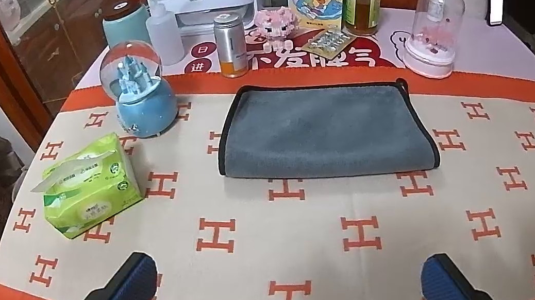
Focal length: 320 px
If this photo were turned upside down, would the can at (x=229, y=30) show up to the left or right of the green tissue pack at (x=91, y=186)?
left
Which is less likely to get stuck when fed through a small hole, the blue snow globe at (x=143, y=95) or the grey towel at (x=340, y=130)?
the blue snow globe
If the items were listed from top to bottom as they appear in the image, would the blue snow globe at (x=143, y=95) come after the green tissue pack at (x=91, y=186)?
no
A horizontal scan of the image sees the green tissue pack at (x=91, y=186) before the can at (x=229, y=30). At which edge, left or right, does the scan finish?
right
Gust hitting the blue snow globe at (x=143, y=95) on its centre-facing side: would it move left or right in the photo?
left
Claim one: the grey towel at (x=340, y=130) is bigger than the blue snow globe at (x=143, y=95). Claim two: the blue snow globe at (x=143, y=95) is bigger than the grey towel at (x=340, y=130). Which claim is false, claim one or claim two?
claim two
